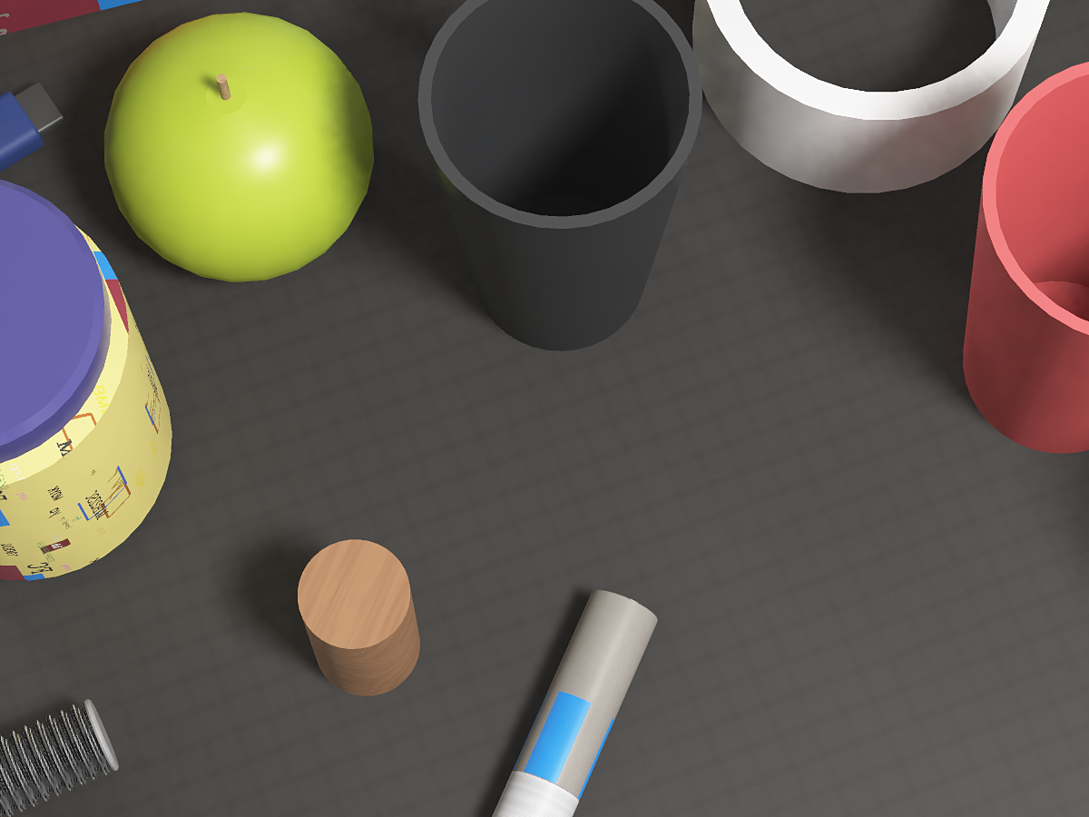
- the cylinder at (359, 616) depth (millimeters): 686
- the point at (426, 86) camera distance (millimeters): 664
- straight-line distance the plug at (25, 123) to the cup at (561, 151) (millimeters): 146
- viewer distance to the point at (592, 216) (millimeters): 653
- the plug at (25, 123) depth (from camera) (millimeters): 771
- distance from the cylinder at (359, 616) to the point at (107, 318) (millimeters): 94
- the point at (411, 630) distance from viewpoint (millimeters): 705
- distance from camera to the point at (107, 318) (millimeters): 660
